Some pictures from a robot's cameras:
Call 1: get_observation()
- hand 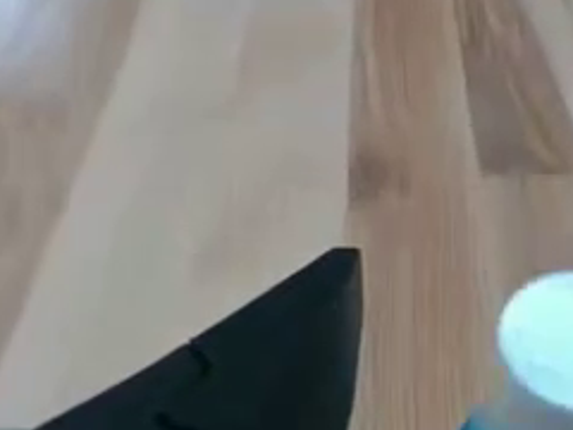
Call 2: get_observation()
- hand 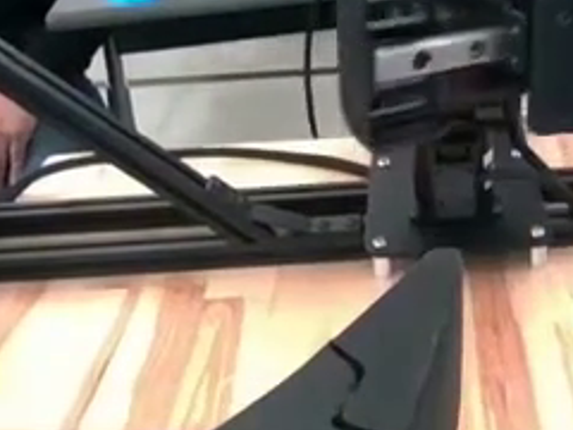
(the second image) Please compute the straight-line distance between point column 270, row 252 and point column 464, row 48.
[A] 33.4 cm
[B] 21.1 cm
A
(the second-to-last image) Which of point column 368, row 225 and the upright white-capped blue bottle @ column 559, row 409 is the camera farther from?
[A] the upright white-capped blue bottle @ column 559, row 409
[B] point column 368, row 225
B
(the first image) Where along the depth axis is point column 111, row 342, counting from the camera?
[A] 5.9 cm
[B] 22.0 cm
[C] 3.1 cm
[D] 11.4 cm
B
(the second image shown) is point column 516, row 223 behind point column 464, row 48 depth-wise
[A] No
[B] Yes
B
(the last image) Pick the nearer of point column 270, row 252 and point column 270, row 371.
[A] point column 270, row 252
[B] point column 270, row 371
B
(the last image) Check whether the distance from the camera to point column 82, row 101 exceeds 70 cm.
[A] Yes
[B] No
B
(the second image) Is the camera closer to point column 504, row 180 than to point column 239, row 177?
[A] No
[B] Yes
B
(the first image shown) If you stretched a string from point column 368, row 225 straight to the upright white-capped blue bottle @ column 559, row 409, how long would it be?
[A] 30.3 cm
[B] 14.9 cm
B
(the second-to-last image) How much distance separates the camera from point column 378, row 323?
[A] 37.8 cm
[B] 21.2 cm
B
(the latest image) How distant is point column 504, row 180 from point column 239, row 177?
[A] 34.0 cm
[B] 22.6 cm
B
